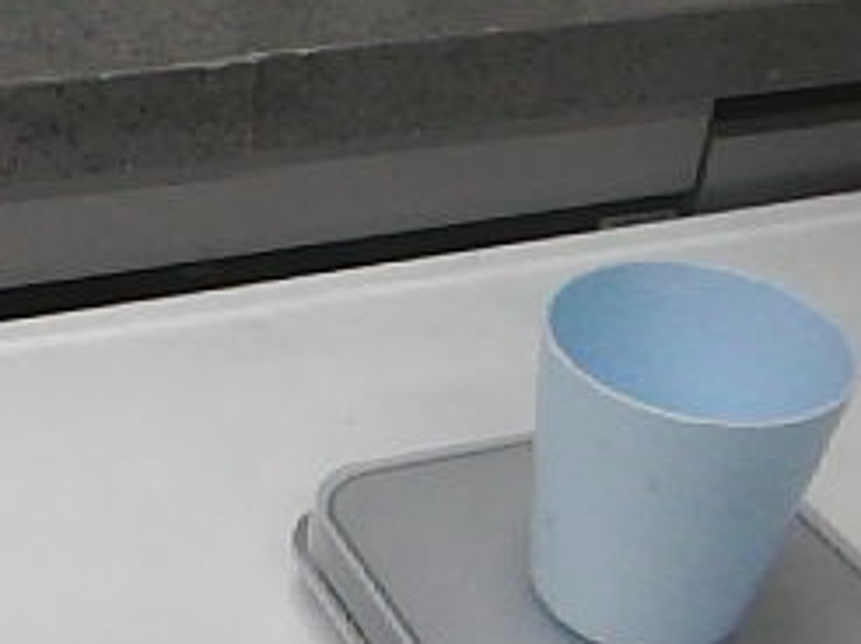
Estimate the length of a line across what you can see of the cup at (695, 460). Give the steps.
Physical size ~ 6.5 cm
Edge pixels: (537, 448), (812, 470)
Size in the image = sqrt((812 - 537)**2 + (470 - 448)**2) = 276 px
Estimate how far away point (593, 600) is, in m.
0.439
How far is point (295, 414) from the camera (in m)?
0.596
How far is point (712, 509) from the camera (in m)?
0.408
